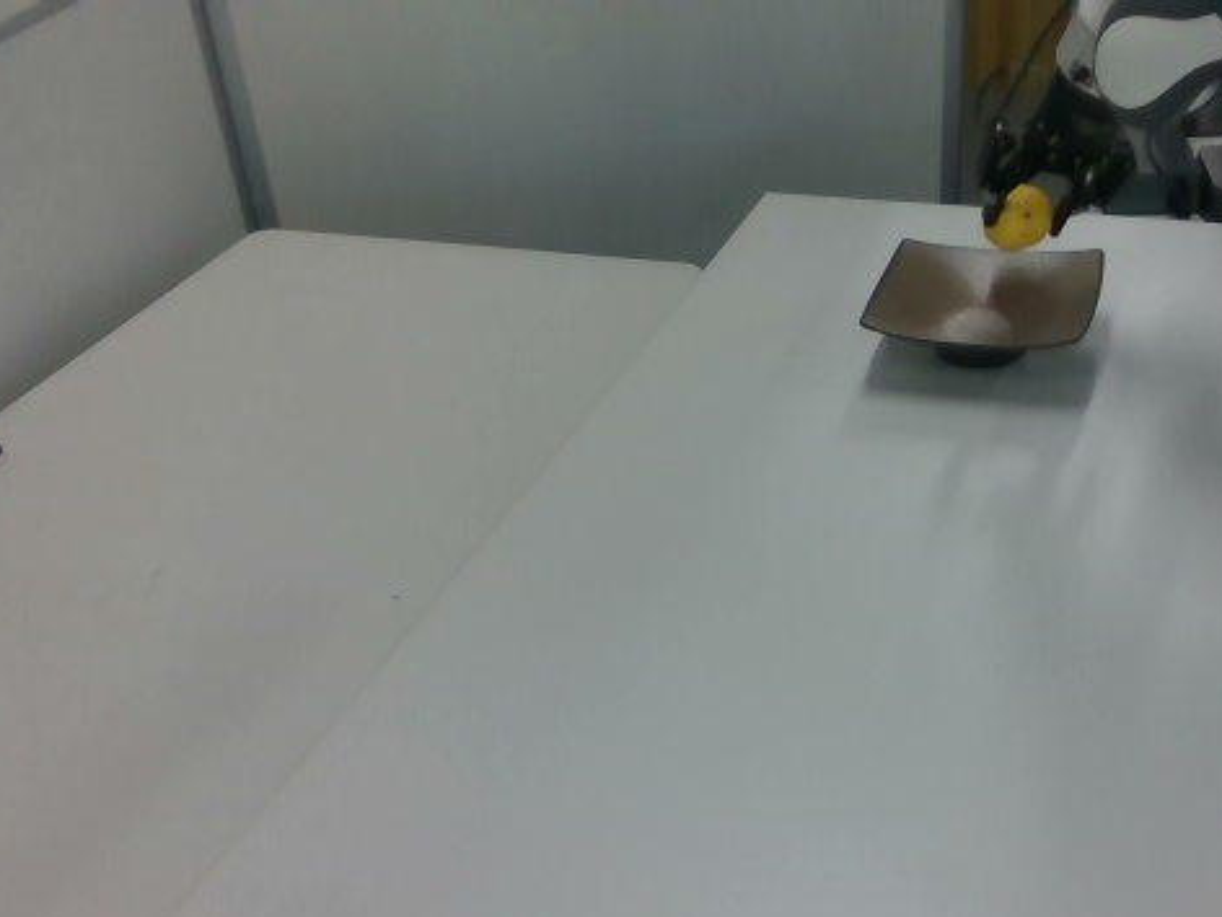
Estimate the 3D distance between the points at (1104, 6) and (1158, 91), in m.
0.152
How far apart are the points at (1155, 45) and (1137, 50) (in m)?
0.014
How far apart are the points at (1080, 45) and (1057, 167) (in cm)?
13.8
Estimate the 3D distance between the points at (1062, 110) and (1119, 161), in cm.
10.3
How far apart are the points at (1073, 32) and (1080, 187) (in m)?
0.163
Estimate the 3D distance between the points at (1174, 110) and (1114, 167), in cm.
25.4
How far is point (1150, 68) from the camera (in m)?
1.187
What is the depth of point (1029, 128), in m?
1.432
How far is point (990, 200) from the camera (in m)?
1.490
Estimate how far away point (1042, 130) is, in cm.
141.7
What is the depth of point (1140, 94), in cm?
120.2
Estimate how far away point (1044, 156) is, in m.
1.432
